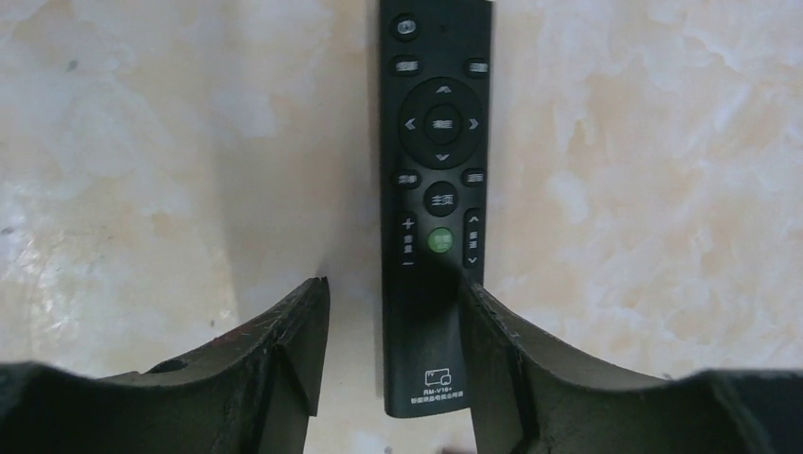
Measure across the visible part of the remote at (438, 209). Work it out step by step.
Actual size ≈ 3.7 cm
Edges: (382, 209), (485, 209)
Apparent size = 485 - 382 = 103 px
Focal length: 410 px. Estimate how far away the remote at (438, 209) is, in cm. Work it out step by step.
Distance from the camera = focal length * actual size / apparent size = 410 * 3.7 / 103 = 14.7 cm
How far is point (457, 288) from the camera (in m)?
0.151
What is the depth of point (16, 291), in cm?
12.9
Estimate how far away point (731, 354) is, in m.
0.218
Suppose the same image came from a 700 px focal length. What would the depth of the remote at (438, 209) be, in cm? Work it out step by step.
Distance from the camera = focal length * actual size / apparent size = 700 * 3.7 / 103 = 25.1 cm
